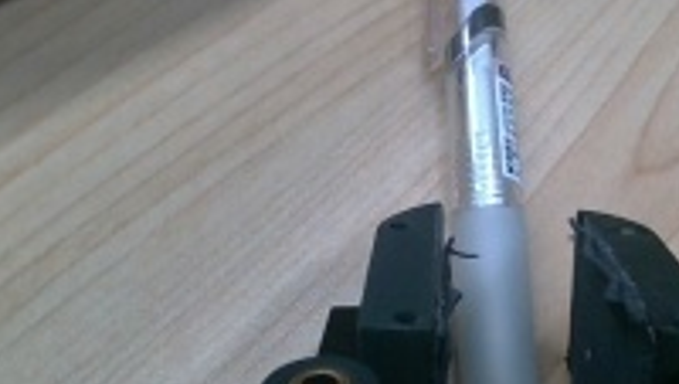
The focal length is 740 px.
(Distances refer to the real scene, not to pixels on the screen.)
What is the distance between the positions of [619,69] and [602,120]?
0.045 ft

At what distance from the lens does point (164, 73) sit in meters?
0.14

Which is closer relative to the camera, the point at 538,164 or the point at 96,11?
the point at 538,164

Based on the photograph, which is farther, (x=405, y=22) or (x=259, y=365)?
(x=405, y=22)

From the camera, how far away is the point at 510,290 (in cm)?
9.5

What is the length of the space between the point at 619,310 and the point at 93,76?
0.10 metres

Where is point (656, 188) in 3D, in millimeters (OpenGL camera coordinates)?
(56, 1, -124)

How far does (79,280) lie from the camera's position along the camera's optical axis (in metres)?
0.12

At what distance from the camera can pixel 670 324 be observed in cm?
6.6

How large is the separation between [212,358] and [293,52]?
6.1 cm

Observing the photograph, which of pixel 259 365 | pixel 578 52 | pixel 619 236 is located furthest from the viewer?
pixel 578 52

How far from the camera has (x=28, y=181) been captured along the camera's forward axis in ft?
0.42

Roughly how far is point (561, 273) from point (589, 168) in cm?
3.2

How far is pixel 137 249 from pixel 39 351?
0.02 meters

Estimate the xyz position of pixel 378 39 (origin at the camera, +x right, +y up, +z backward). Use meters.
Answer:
(0.008, 0.029, -0.144)

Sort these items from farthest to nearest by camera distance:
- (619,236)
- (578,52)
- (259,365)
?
1. (578,52)
2. (259,365)
3. (619,236)

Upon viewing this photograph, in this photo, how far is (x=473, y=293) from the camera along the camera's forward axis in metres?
0.10

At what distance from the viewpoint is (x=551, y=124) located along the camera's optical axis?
0.13 m

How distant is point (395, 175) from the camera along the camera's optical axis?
0.13 metres

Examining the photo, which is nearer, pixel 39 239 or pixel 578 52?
pixel 39 239

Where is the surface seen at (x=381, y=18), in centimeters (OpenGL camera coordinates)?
(0.9, 3.3, -14.7)

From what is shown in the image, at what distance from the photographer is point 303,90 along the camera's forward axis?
13.7 centimetres

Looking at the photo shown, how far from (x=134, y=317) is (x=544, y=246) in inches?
2.47
